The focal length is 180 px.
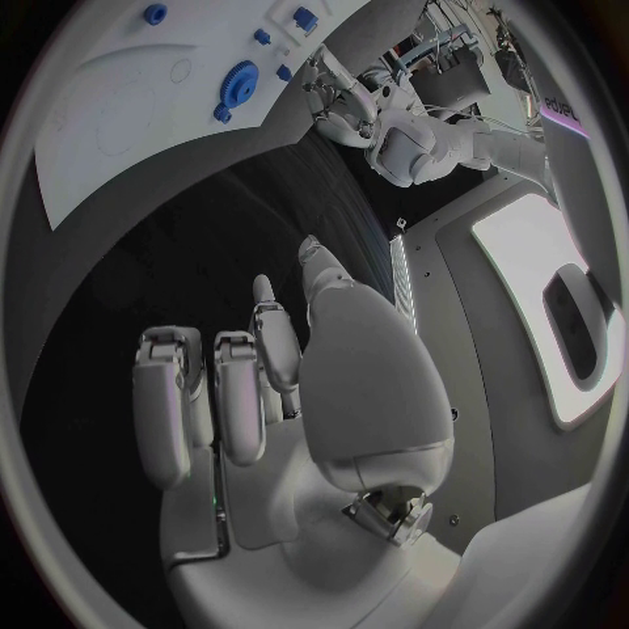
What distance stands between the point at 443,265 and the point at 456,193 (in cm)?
138.4

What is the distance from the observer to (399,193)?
8.305 ft

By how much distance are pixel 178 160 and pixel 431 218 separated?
347.1 cm

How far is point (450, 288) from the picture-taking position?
1655 millimetres

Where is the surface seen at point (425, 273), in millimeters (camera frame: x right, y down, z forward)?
(1583, -446, 2095)

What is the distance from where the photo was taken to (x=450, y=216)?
212.3 centimetres

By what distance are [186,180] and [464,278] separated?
2.35 metres

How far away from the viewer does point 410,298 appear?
2.11 m

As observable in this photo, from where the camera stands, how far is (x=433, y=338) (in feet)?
5.17

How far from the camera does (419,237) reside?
252.3 cm

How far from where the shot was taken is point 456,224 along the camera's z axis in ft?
6.34

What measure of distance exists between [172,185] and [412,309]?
2.33m

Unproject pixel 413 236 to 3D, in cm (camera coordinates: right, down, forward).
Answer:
(183.2, -109.1, 269.4)

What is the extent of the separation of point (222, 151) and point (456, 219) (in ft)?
10.06

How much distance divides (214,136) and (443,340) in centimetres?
201.0

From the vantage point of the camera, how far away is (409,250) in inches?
102.40

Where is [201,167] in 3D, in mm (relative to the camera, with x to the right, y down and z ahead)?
(-208, -227, 259)

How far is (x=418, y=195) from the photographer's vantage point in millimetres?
2435
